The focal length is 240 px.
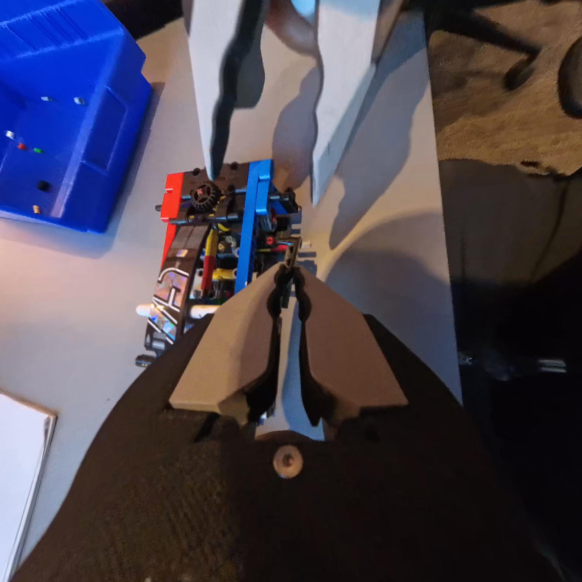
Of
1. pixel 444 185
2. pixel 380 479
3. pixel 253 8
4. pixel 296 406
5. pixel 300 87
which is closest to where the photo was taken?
pixel 380 479

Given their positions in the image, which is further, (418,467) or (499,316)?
(499,316)

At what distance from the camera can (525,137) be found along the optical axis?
0.769 meters

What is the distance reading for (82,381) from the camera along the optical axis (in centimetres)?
24.5

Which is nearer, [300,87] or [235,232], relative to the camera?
[235,232]

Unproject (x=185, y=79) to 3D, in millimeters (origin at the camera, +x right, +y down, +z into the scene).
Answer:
(-119, -238, 275)

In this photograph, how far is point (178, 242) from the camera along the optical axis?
15.5 centimetres

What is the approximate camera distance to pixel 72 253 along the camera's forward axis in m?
0.285

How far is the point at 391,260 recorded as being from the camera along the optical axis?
0.176 meters

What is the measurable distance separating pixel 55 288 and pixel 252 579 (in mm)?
366

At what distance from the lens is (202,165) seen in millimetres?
246

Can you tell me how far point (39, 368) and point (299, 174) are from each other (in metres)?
0.342

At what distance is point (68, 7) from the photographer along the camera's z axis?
0.229 meters

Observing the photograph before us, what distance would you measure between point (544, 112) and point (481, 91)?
0.200 meters

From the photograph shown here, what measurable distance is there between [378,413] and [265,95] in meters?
0.285

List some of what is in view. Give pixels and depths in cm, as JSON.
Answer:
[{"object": "small black lego beam", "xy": [291, 252], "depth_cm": 15.4}]

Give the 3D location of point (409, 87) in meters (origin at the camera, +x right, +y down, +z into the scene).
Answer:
(0.094, -0.161, 0.193)

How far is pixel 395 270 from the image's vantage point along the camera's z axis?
17.4cm
